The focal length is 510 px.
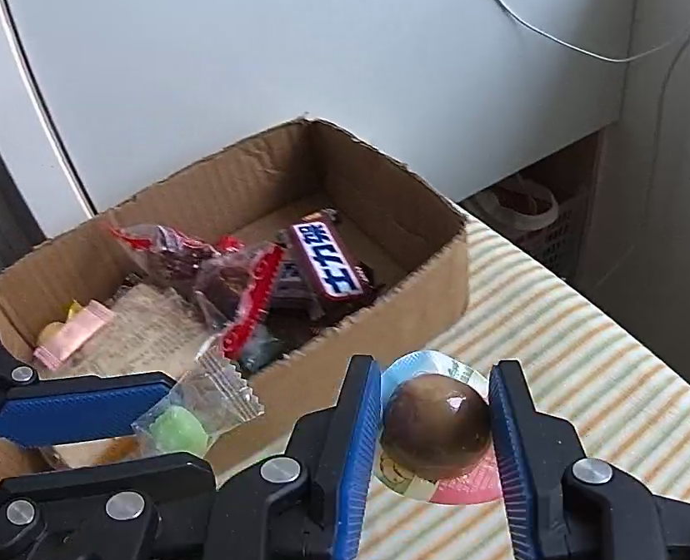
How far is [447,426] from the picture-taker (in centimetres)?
11.2

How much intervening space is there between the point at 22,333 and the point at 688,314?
0.774 metres

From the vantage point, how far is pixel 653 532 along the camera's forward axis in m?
0.058

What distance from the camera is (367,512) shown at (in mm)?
208

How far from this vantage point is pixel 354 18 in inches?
14.19

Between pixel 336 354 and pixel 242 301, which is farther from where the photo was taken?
pixel 242 301

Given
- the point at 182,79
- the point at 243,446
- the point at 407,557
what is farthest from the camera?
the point at 182,79

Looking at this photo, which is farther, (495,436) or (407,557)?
(407,557)

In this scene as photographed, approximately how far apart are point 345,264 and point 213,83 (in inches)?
7.30

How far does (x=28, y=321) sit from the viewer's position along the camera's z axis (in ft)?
0.969

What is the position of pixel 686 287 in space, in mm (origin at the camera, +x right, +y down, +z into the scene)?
(470, 18, 598)

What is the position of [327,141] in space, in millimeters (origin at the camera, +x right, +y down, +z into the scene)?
(-13, -90, 329)

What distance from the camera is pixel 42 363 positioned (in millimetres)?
246

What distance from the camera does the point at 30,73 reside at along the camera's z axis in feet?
0.881

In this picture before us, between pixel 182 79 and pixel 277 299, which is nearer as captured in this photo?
pixel 277 299

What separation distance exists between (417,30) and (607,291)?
575 mm

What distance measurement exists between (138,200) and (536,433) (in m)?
0.285

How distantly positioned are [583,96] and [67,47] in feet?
1.803

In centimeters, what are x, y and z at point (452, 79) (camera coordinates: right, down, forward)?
(9.5, -18.5, 44.0)

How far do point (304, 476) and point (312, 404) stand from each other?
153 millimetres

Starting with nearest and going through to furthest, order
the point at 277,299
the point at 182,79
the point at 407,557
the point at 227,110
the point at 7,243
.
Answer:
the point at 407,557 → the point at 277,299 → the point at 182,79 → the point at 227,110 → the point at 7,243

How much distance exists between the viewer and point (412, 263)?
29.2 centimetres

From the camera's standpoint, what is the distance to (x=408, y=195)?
10.68 inches
